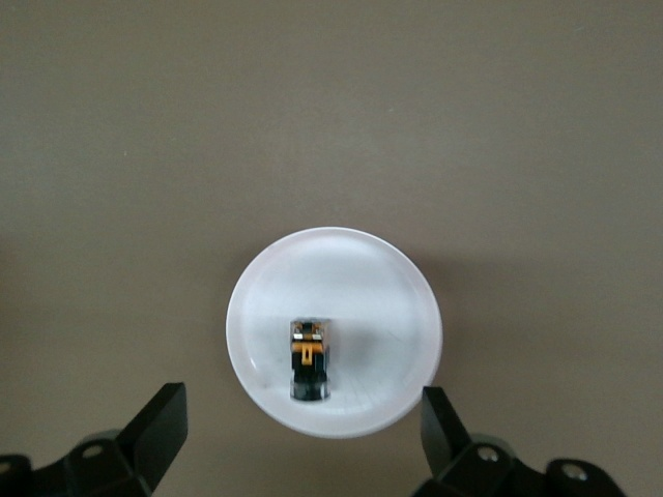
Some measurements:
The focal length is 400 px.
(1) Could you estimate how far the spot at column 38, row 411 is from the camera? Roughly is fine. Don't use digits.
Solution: Sixteen inches
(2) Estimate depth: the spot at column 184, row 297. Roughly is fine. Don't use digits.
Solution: Fifteen inches
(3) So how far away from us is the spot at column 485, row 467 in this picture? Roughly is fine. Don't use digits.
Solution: Four inches
